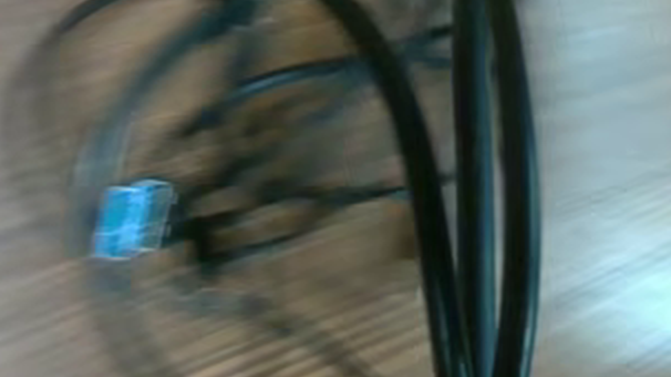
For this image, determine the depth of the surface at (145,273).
225 millimeters

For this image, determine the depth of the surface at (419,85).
242 millimeters

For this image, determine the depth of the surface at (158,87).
217 millimeters

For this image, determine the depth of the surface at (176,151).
222 millimeters

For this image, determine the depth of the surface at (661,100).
276 millimeters

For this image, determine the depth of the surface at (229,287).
234 millimeters

